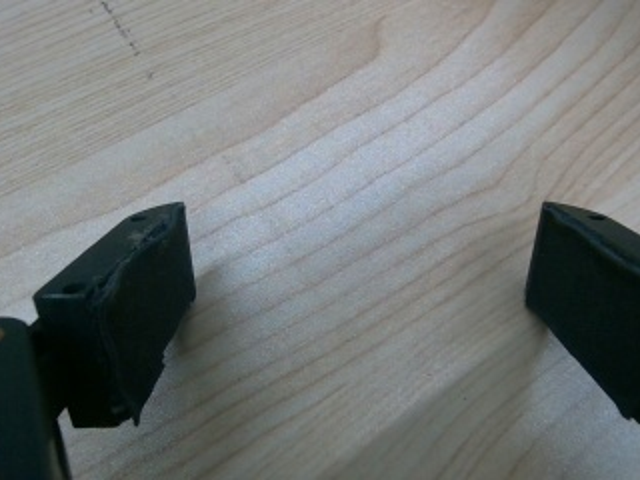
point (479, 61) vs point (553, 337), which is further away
point (479, 61)
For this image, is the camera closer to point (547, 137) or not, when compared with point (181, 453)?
nope
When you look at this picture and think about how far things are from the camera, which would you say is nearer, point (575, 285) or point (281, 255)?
point (575, 285)
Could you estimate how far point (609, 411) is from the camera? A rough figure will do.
around 4in
